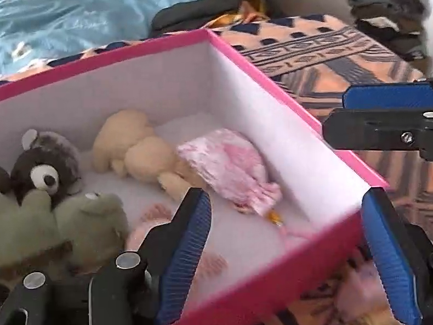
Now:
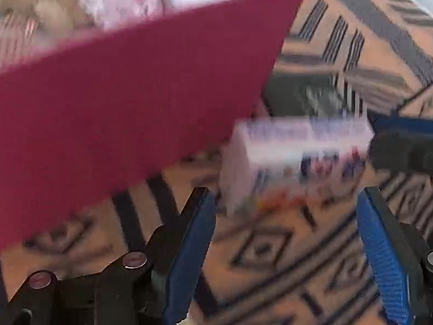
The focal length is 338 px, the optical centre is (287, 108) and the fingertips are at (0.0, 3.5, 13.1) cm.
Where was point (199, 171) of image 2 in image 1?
[316, 303]
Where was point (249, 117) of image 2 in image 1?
[348, 259]
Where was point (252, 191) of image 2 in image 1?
[364, 312]
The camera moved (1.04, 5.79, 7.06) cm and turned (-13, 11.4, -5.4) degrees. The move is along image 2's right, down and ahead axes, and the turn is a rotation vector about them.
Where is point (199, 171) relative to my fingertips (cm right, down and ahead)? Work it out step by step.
Match in image 1: (316, 303)
Lens distortion: too large to triangulate
Depth by eye ≈ 18.3 cm
Right of the camera ≈ -4.9 cm
Down from the camera ≈ 3.5 cm
Offset = (right, down, depth) - fingertips = (-4.9, 3.5, 18.3) - (0.0, 3.5, 13.1) = (-4.9, 0.0, 5.2) cm
If I closed now, would that point be between the fingertips? no
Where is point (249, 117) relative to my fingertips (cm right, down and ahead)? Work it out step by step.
Match in image 1: (348, 259)
Lens distortion: too large to triangulate
Depth by eye ≈ 20.5 cm
Right of the camera = (x - centre x) × depth / focal length = (249 - 287) × 20.5 / 338 = -2.3 cm
Down from the camera = (y - centre y) × depth / focal length = (117 - 108) × 20.5 / 338 = 0.5 cm
Offset = (right, down, depth) - fingertips = (-2.3, 0.5, 20.5) - (0.0, 3.5, 13.1) = (-2.3, -3.0, 7.4) cm
If I closed now, would that point be between the fingertips? no
